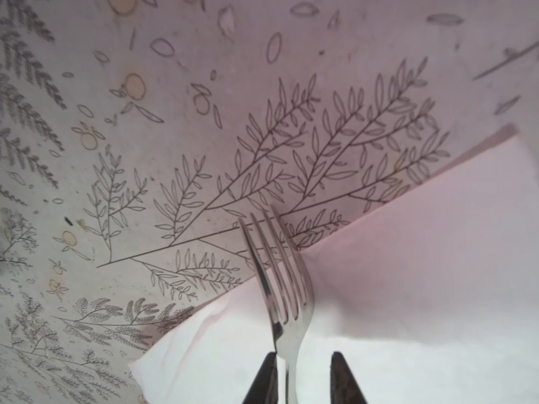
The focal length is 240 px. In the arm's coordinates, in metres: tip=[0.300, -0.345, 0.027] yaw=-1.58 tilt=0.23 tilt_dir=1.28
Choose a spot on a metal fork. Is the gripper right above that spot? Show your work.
Metal fork: at (289, 300)
Spot straight below the gripper: (310, 334)
Offset right in the image ≈ -0.009 m
Offset up in the image ≈ 0.017 m
Image right, in the arm's axes = (cos(yaw), sin(yaw)) = (cos(-1.58), sin(-1.58)) = (-0.009, -1.000)
Image up, in the arm's axes = (-sin(yaw), cos(yaw)) = (1.000, -0.009)
Move = offset right × image right + offset up × image up = -0.009 × (-0.009, -1.000) + 0.017 × (1.000, -0.009) = (0.017, 0.009) m
New position = tip + move = (0.300, -0.345) + (0.017, 0.009) = (0.317, -0.336) m
Length of the move = √(0.017² + 0.009²) = 0.019 m
Lined up (within 0.02 m)? 0.019 < 0.02, so yes
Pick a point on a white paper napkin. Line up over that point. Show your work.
White paper napkin: at (454, 312)
Spot straight below the gripper: (310, 334)
Offset right in the image ≈ 0.054 m
Offset up in the image ≈ 0.021 m
Image right, in the arm's axes = (cos(yaw), sin(yaw)) = (cos(-1.58), sin(-1.58)) = (-0.009, -1.000)
Image up, in the arm's axes = (-sin(yaw), cos(yaw)) = (1.000, -0.009)
Move = offset right × image right + offset up × image up = 0.054 × (-0.009, -1.000) + 0.021 × (1.000, -0.009) = (0.021, -0.054) m
New position = tip + move = (0.300, -0.345) + (0.021, -0.054) = (0.321, -0.399) m
Length of the move = √(0.021² + (-0.054)²) = 0.058 m
Lined up before moving (within 0.02 m)? 0.058 ≥ 0.02, so no
